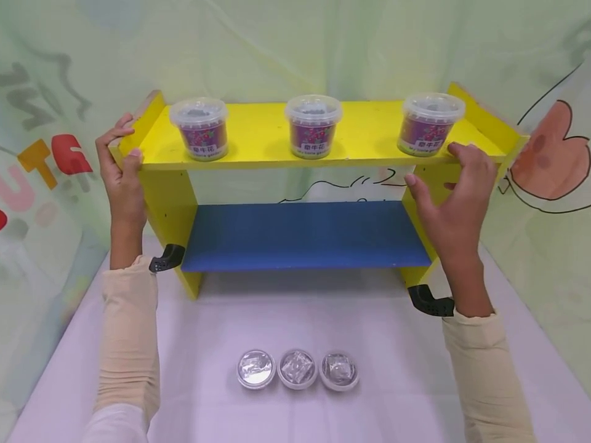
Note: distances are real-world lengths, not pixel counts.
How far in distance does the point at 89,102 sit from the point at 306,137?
402mm

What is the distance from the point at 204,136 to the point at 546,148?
692 mm

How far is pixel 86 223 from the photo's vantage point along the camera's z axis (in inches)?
25.97

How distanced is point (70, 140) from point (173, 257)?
1.361 feet

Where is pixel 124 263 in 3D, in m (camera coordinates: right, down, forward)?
(-0.224, 0.061, 0.374)

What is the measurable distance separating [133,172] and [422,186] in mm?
358

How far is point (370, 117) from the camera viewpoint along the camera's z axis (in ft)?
1.57

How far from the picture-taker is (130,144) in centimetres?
37.6

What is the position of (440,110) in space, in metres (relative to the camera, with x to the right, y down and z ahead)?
(0.170, -0.145, 0.356)

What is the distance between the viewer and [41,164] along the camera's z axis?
0.53 meters

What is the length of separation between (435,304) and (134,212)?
0.41 m

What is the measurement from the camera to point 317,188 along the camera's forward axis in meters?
0.73

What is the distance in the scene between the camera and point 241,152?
0.40 m

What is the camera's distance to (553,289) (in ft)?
2.04

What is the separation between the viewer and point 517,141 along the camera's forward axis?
37.3 cm

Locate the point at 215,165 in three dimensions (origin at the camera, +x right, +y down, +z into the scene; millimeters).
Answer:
(-105, -81, 383)

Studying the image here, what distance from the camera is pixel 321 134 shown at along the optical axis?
349mm
